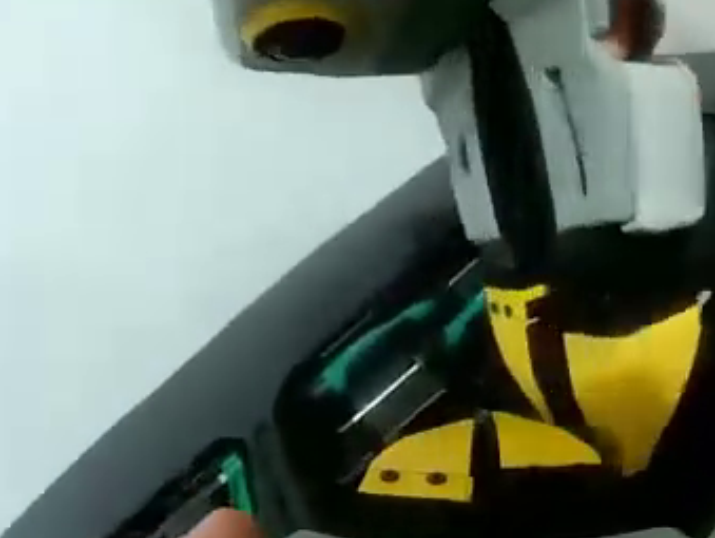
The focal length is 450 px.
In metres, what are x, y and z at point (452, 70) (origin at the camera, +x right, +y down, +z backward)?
(0.026, -0.059, -0.121)

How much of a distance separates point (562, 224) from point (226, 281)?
0.375 meters

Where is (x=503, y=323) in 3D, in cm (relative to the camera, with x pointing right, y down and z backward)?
(4.1, 1.6, -12.2)

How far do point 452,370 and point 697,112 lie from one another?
129 mm

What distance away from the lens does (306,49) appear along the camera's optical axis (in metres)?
0.101

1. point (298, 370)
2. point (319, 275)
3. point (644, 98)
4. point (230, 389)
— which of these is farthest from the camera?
point (319, 275)

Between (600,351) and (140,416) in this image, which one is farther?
(140,416)

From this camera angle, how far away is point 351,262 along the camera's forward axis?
33.4 centimetres

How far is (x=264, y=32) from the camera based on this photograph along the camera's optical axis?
0.091 meters

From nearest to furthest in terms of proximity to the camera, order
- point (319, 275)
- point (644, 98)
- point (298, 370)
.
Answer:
point (644, 98) → point (298, 370) → point (319, 275)

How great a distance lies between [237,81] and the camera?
365 millimetres

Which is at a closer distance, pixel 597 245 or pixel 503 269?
pixel 597 245

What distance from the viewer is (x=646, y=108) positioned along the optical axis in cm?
6.2

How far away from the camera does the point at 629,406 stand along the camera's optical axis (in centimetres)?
8.0

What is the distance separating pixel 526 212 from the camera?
11.0cm

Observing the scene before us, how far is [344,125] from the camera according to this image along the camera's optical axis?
40.7 cm

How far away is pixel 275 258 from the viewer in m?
0.427

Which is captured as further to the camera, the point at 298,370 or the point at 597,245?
the point at 298,370

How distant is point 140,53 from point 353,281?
0.903 feet

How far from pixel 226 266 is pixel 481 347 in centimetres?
30.5

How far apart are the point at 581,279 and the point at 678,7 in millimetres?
697

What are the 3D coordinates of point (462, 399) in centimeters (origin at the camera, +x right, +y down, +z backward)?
(3.6, 4.8, -15.3)

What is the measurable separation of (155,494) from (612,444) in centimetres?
23.3
